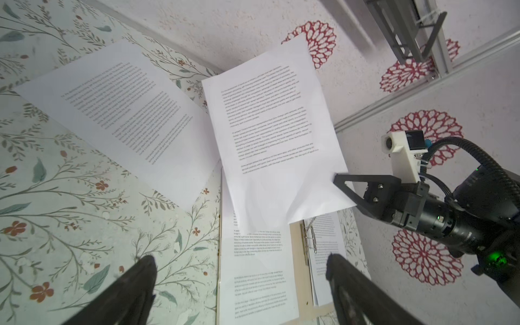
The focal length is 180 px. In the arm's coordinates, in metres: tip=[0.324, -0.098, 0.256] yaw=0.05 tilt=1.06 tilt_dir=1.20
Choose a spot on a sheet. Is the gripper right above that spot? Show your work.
Sheet: at (111, 97)
Where the gripper would land: (145, 261)
Offset right in the picture ~ -0.107 m
Offset up in the picture ~ 0.245 m
Picture right, in the arm's axes = (cos(yaw), sin(yaw)) = (cos(0.05), sin(0.05)) = (0.999, 0.050)
Picture up, in the arm's axes = (-sin(yaw), cos(yaw)) = (-0.050, 0.999)
Move = offset right * picture right + offset up * picture up = -0.107 * (0.999, 0.050) + 0.245 * (-0.050, 0.999) = (-0.119, 0.239) m
New position = tip + move = (0.324, -0.098) + (-0.119, 0.239) = (0.205, 0.141) m
Length of the move = sqrt((-0.119)**2 + 0.239**2) = 0.267 m
Lined up (within 0.02 m)? 0.267 >= 0.02, so no
